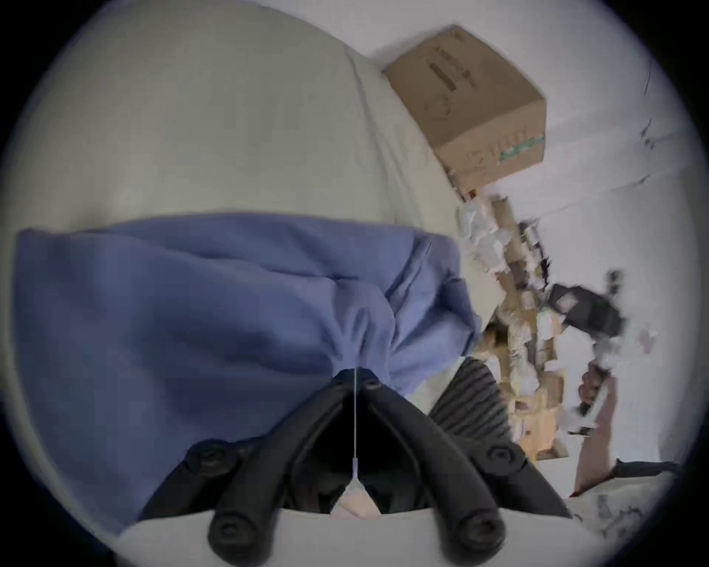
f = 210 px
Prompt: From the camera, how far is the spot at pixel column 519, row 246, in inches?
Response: 49.2 inches

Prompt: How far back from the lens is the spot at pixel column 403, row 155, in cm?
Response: 35.4 centimetres

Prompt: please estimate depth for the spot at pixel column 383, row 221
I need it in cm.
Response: 22.0 centimetres

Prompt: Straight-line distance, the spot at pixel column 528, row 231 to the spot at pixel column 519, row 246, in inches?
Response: 22.7 inches

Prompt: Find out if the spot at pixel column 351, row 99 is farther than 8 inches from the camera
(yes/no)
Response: yes

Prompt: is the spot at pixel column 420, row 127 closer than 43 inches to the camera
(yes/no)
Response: yes

